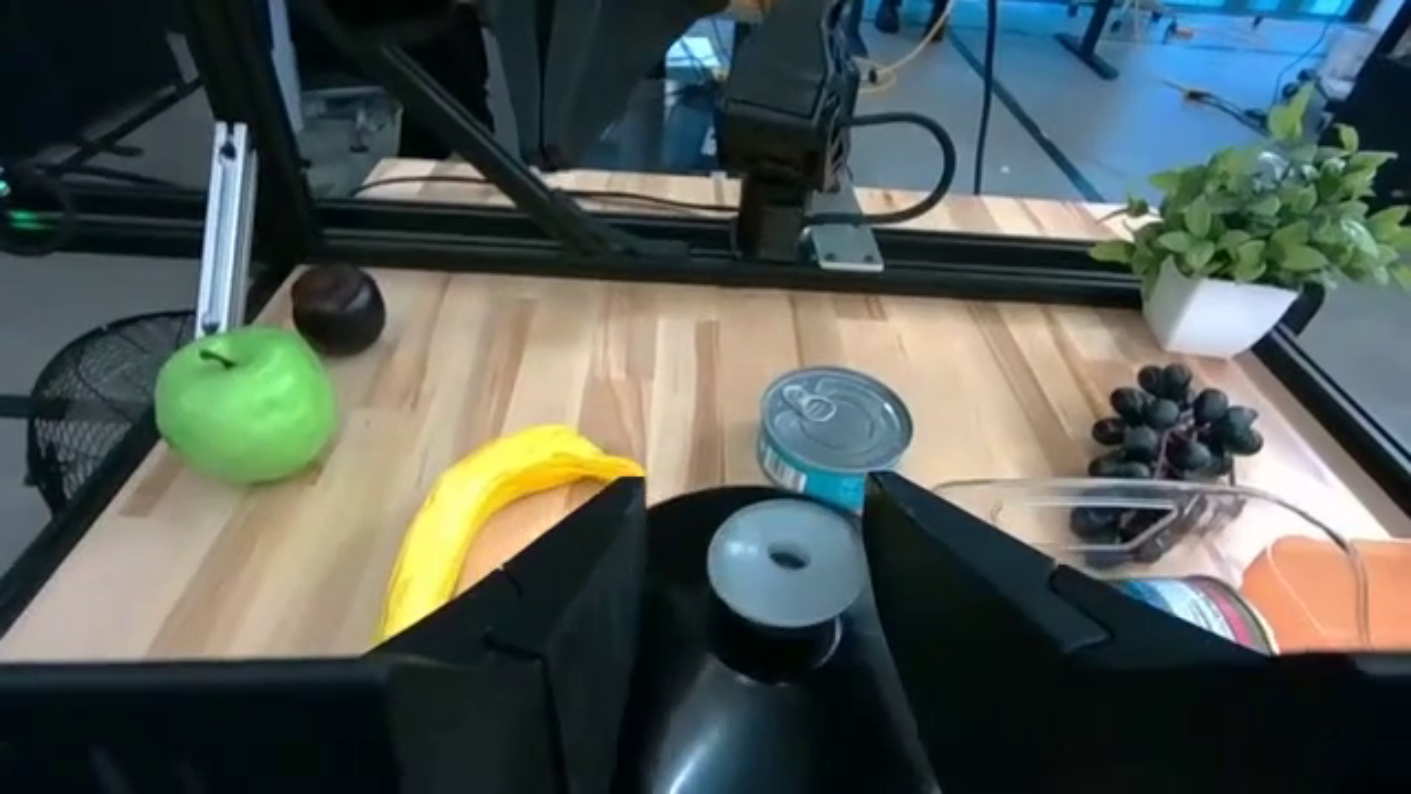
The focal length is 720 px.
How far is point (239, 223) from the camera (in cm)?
46.6
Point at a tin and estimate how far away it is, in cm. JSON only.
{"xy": [834, 420], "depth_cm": 40.3}
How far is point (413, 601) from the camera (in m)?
0.300
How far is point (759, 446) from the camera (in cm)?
41.3
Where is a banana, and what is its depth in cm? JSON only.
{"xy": [532, 462], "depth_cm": 36.9}
